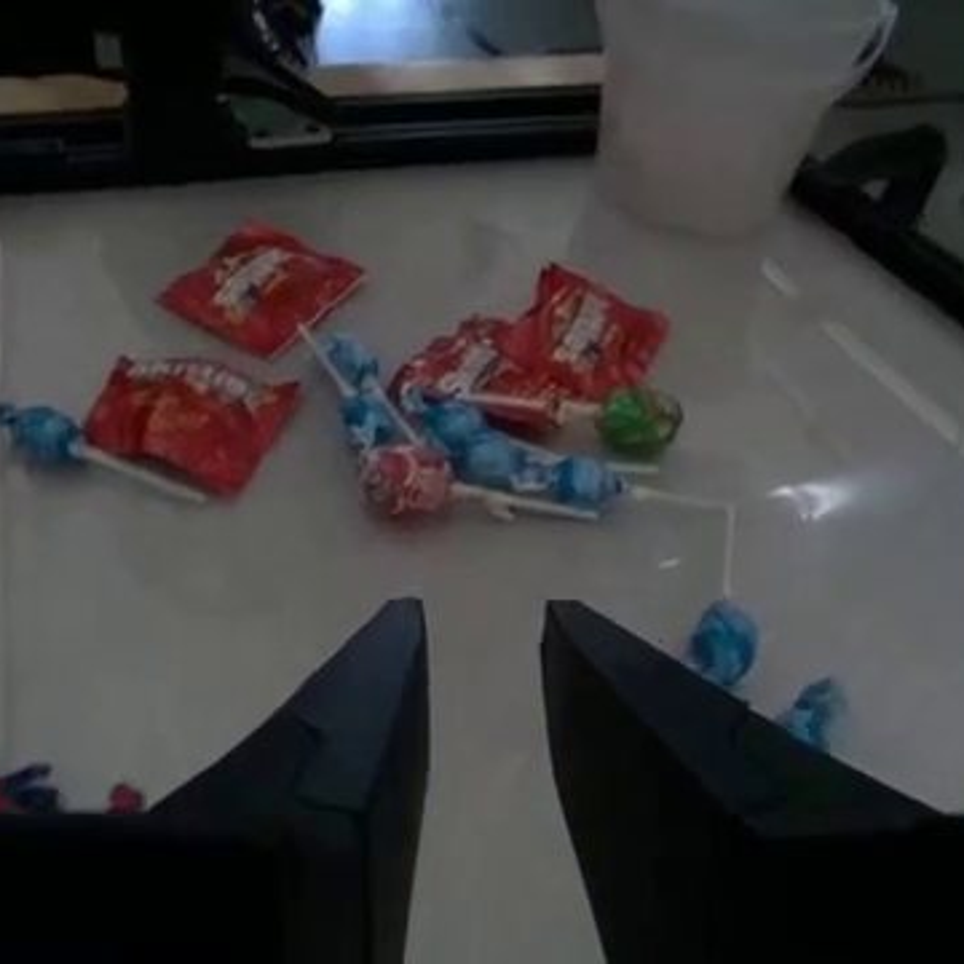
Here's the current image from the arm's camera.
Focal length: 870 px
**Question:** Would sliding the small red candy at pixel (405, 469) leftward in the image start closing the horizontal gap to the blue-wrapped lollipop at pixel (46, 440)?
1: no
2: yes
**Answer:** 2

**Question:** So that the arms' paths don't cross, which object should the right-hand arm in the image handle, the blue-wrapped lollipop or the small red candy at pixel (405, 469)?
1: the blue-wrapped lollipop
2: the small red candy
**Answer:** 2

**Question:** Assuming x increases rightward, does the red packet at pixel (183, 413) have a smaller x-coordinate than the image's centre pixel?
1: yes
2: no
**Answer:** 1

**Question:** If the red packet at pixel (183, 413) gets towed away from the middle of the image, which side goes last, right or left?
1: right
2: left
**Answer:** 1

